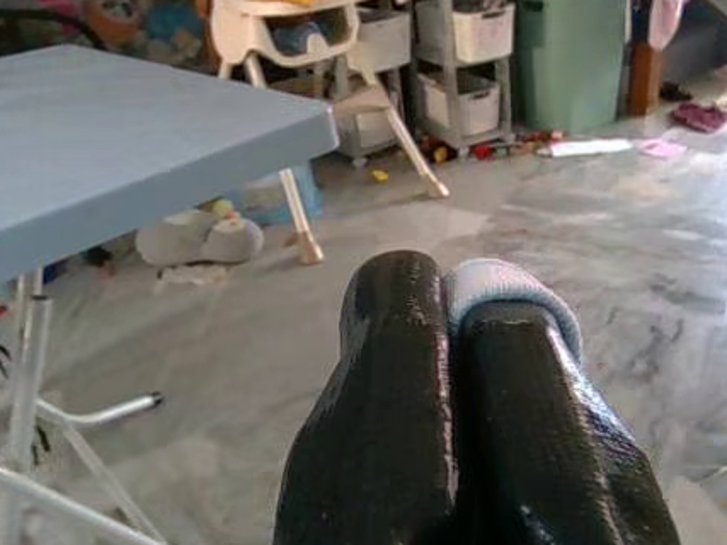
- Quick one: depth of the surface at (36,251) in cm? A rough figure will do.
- From the viewpoint of this photo, the surface at (36,251) is 56 cm away.
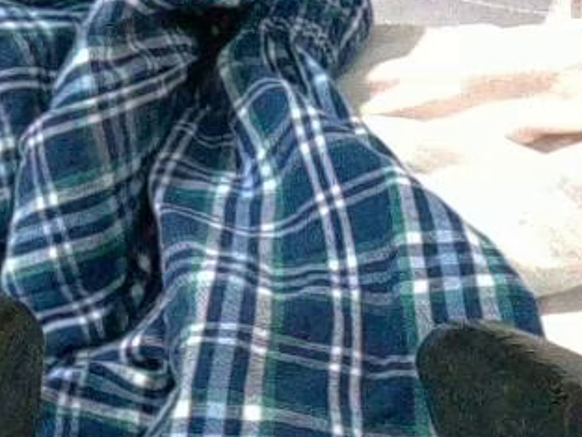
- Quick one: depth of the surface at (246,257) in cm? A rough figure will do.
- From the viewpoint of this photo, the surface at (246,257) is 17 cm away.
